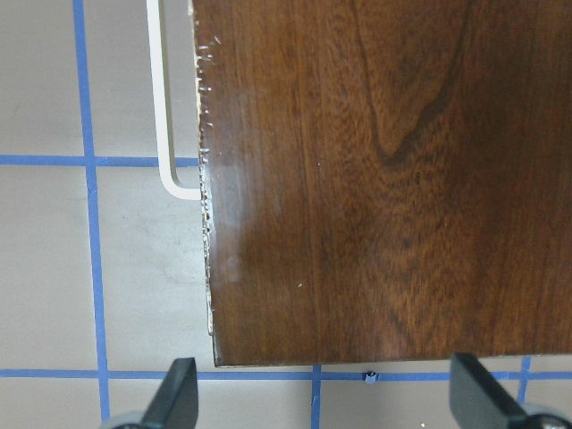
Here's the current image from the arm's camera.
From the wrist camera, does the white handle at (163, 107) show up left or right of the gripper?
left

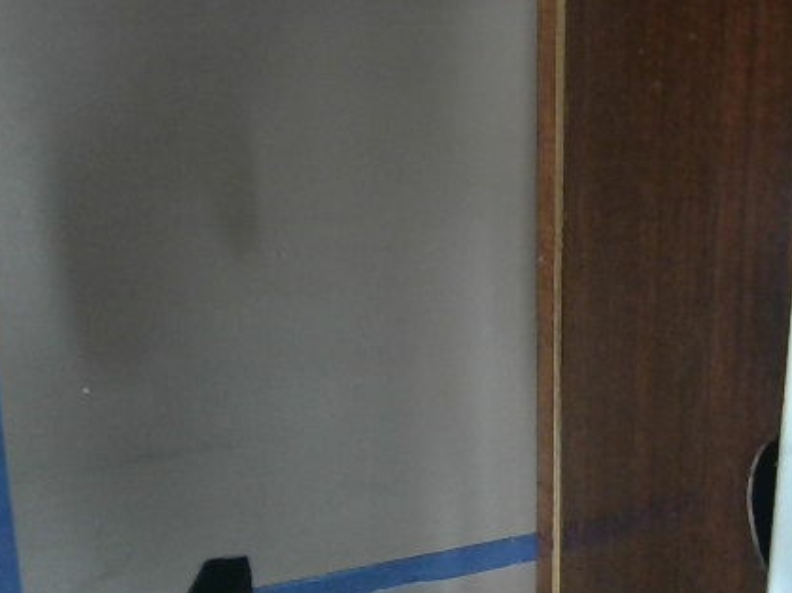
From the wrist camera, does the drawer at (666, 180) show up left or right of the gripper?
right

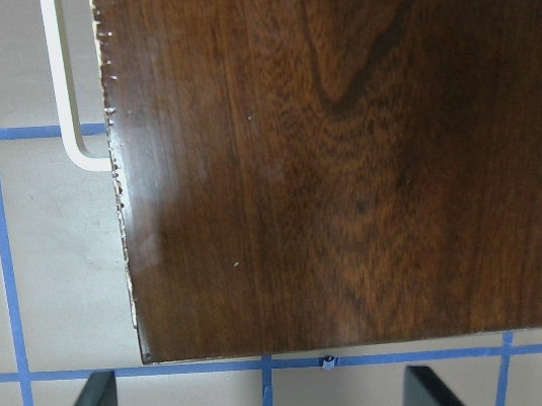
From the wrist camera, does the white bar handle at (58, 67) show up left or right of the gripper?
left

